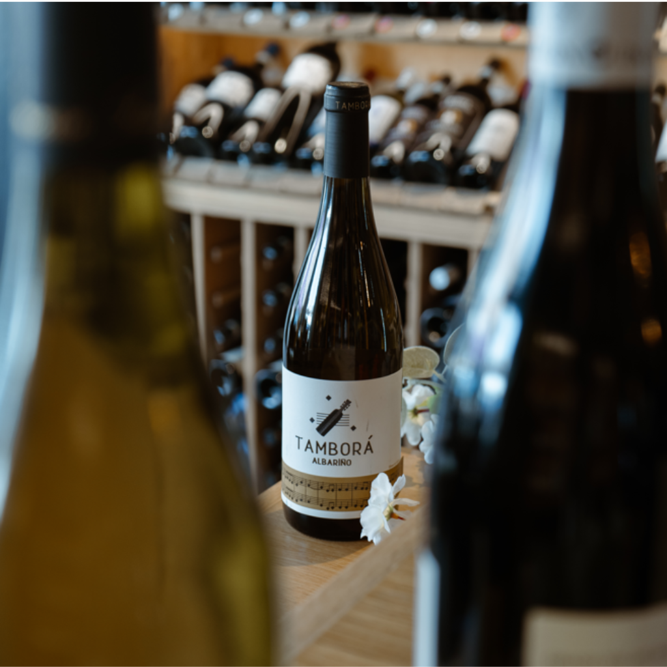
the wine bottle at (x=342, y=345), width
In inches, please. Around 3 in, I'd say.
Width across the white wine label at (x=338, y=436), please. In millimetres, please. I'd estimate 91 mm.
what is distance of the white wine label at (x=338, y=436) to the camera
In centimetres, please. 94 cm, roughly.
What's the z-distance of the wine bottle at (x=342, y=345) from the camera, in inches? Close to 39 in.
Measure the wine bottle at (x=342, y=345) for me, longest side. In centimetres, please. around 32 cm
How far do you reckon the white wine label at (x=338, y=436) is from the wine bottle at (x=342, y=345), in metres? Around 0.07 m, point to point.
